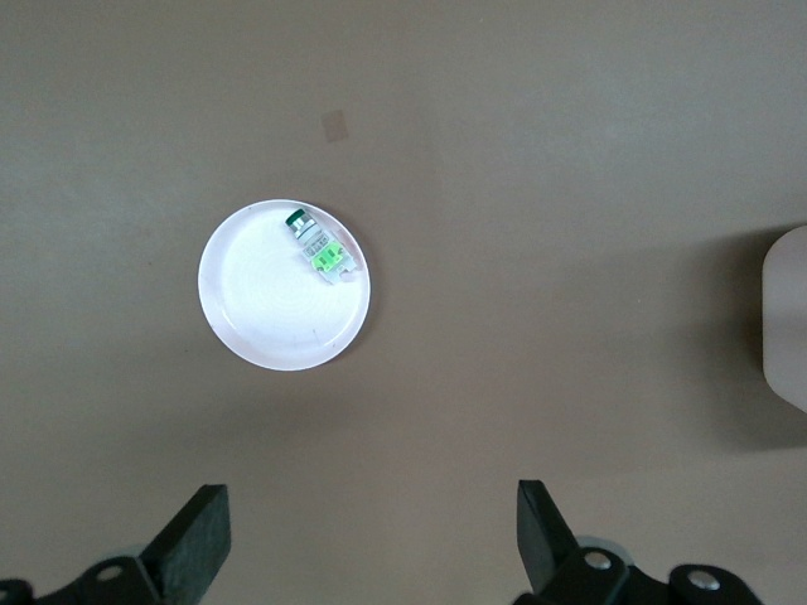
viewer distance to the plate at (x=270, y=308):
54.5cm
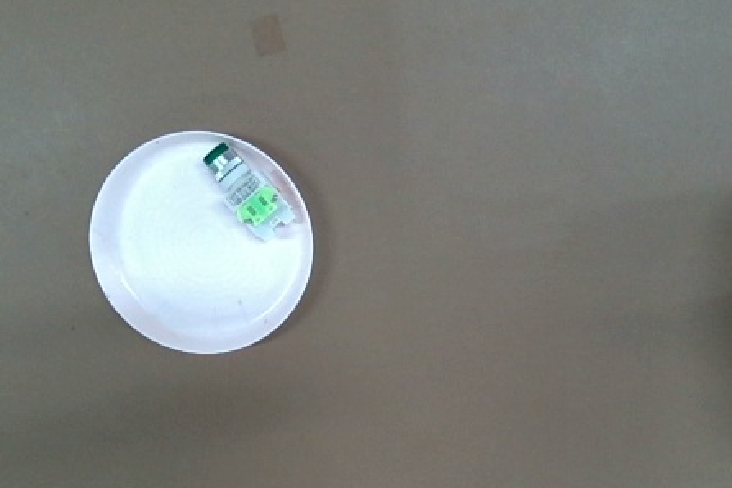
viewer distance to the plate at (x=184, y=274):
54.3cm
